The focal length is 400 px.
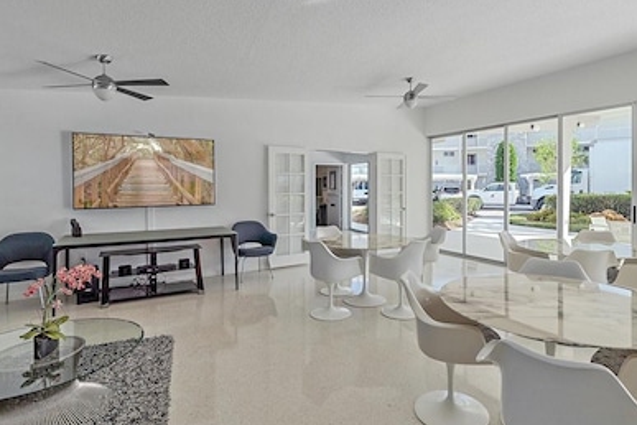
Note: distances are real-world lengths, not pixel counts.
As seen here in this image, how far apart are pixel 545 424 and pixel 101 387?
8.96ft

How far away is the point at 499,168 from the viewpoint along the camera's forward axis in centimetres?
641

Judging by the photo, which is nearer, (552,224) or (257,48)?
(257,48)

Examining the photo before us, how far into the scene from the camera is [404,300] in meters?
4.55

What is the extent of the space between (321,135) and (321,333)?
12.8 feet

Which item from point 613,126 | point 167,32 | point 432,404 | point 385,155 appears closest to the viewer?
point 432,404

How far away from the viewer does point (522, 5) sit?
2921mm

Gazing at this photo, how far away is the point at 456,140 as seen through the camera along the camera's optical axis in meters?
7.17

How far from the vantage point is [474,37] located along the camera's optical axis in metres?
3.61

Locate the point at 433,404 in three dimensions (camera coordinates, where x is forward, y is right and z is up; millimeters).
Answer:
(2494, 724, -1160)

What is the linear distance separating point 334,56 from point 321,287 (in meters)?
2.88

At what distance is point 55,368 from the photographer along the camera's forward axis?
2632 mm

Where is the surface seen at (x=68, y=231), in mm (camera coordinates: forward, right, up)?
(5587, -3168, -210)

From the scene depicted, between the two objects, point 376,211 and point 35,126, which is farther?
point 376,211

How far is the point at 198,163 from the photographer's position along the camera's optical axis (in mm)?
6101

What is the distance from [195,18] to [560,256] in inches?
152

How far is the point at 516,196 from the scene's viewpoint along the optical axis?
623cm

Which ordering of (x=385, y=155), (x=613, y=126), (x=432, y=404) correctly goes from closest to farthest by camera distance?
(x=432, y=404) < (x=613, y=126) < (x=385, y=155)

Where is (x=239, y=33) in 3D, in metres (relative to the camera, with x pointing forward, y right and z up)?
(3.54, -0.67, 1.59)

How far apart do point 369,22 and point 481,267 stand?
4.58 meters

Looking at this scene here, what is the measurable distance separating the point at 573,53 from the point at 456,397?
3.96m

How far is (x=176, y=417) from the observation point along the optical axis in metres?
2.58

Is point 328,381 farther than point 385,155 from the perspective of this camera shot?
No
